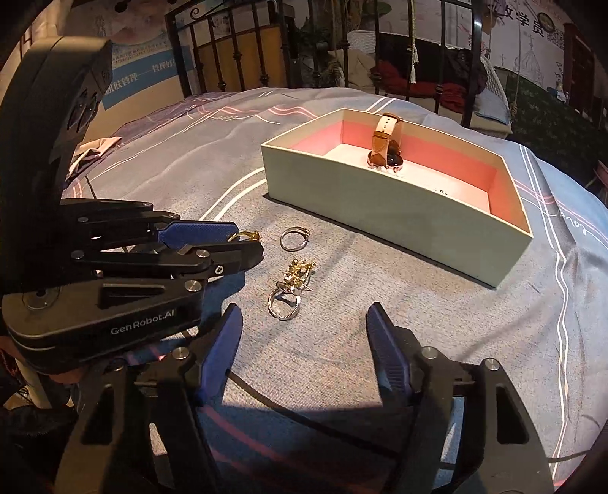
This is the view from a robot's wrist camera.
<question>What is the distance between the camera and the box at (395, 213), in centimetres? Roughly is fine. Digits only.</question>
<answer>14</answer>
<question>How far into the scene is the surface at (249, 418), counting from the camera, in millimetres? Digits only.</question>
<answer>81</answer>
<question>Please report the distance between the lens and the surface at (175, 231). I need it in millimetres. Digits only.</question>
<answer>128</answer>
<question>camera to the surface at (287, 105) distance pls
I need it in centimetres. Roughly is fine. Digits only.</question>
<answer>37</answer>
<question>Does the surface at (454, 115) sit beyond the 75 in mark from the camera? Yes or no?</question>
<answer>No.</answer>
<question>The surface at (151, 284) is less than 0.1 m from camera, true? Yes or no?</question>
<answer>Yes.</answer>
